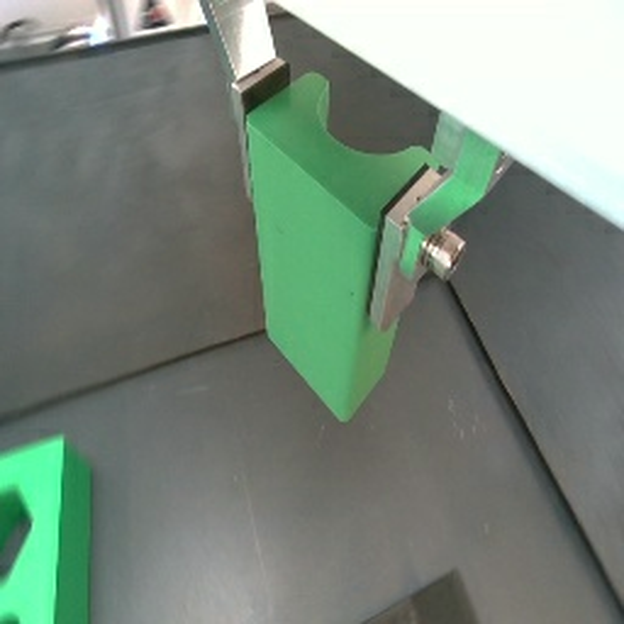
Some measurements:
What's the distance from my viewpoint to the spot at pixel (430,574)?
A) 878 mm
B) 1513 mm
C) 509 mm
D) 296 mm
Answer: D
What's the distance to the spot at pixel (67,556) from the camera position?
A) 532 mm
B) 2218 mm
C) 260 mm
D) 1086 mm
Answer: C
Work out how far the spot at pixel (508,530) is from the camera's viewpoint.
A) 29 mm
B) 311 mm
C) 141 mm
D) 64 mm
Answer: B
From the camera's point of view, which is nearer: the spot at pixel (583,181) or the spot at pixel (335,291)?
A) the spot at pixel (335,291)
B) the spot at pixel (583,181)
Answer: B
